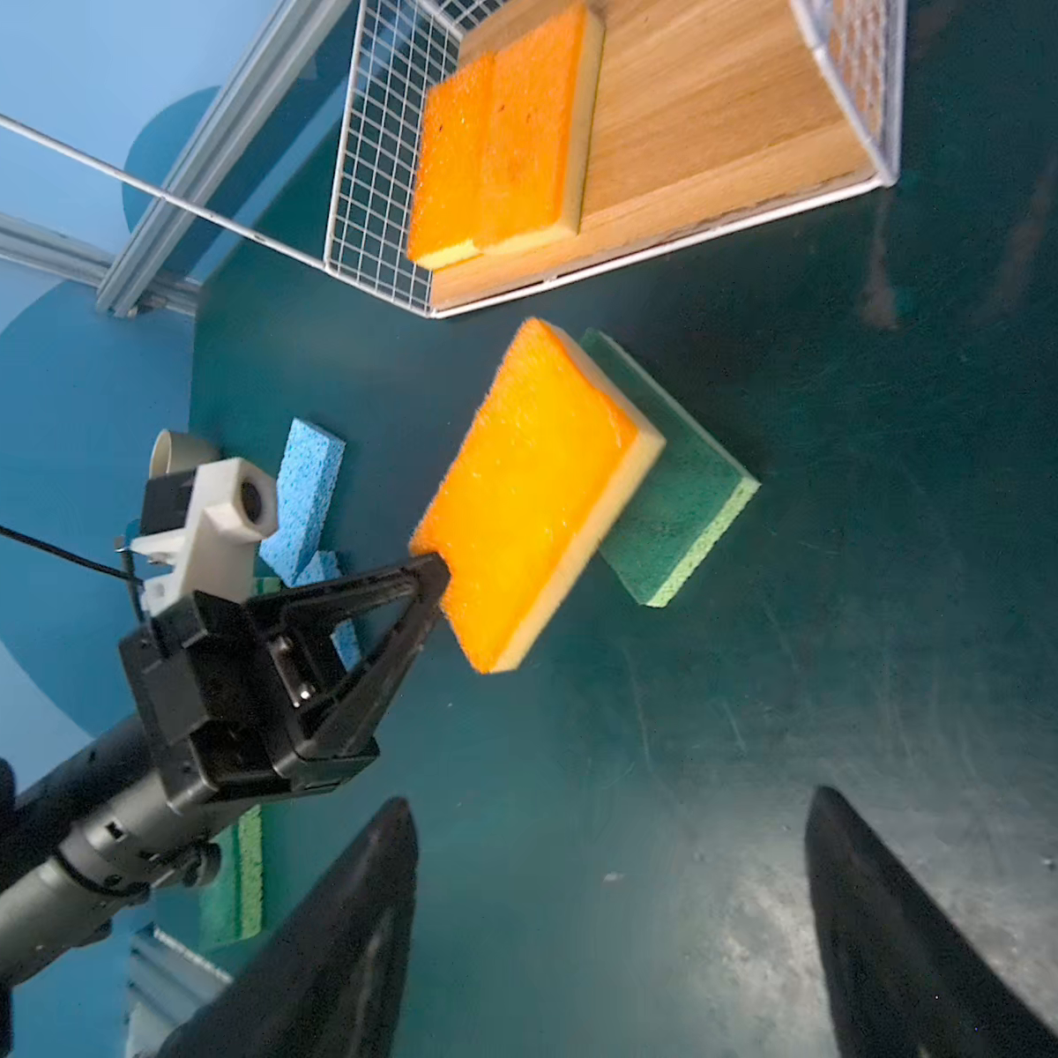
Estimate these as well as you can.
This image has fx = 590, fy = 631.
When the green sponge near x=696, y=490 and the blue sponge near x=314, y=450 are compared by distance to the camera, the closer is the green sponge.
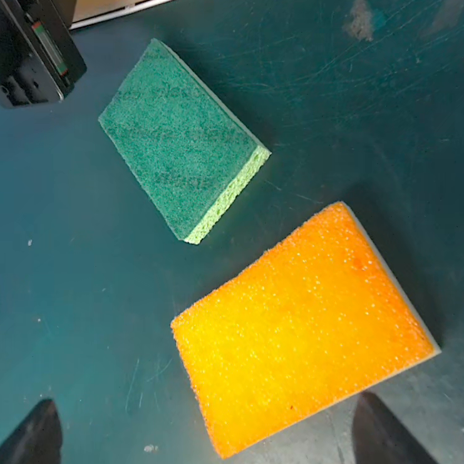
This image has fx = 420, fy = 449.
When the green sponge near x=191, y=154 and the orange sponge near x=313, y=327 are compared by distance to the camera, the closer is the orange sponge.
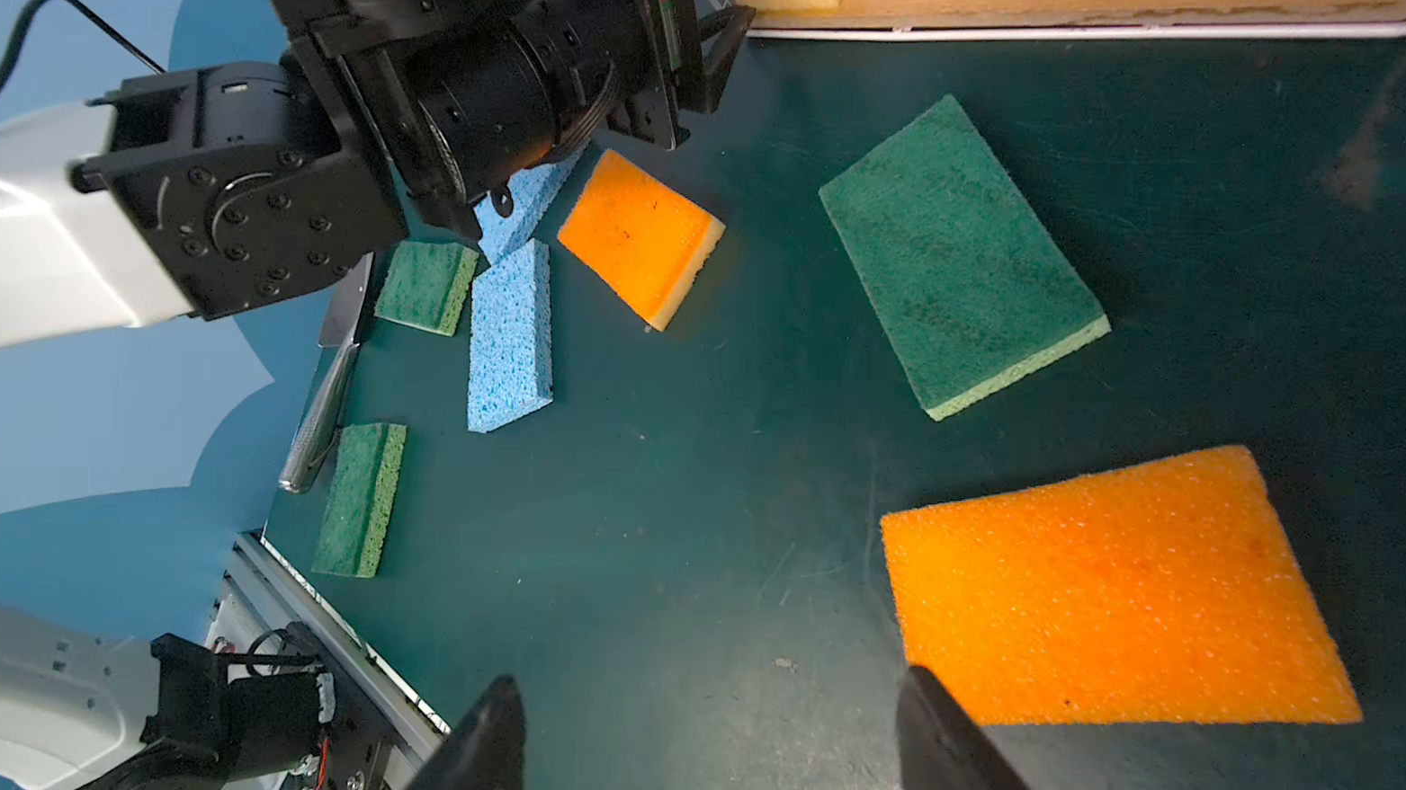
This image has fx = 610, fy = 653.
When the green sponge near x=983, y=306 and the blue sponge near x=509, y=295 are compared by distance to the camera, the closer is the green sponge.
